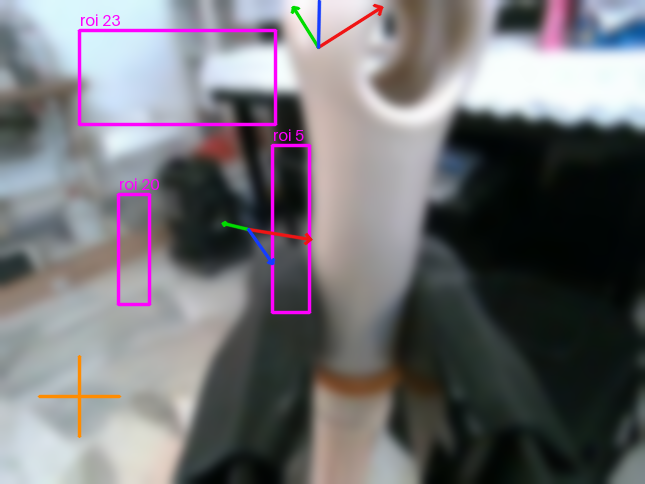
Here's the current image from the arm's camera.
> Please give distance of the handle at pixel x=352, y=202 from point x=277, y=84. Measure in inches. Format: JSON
{"answer_in": 49.8}
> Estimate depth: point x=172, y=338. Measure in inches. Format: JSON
{"answer_in": 49.8}
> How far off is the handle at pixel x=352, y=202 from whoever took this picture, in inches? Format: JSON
{"answer_in": 2.6}
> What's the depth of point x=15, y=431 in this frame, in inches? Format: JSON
{"answer_in": 40.6}
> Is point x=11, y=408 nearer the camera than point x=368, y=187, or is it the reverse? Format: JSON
{"answer": "point x=368, y=187"}
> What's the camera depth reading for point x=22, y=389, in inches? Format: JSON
{"answer_in": 44.9}
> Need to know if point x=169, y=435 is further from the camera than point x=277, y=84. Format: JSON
{"answer": false}
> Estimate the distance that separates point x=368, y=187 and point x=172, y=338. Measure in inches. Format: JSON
{"answer_in": 52.4}
